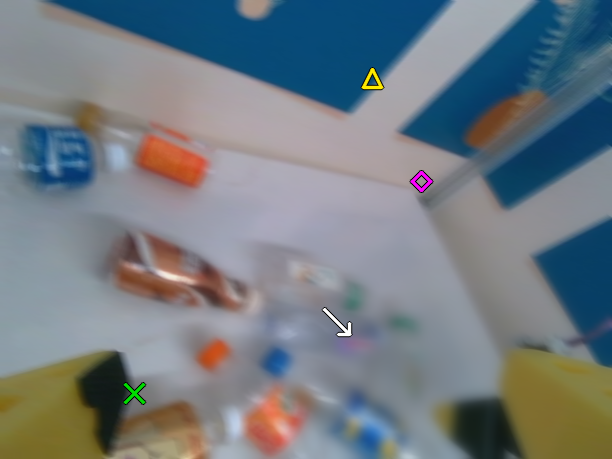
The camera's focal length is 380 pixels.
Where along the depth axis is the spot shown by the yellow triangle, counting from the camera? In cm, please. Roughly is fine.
55 cm
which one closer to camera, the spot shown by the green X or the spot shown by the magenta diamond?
The spot shown by the green X
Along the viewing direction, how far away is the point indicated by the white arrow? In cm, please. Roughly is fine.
46 cm
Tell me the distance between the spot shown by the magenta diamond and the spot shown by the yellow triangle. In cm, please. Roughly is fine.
38 cm
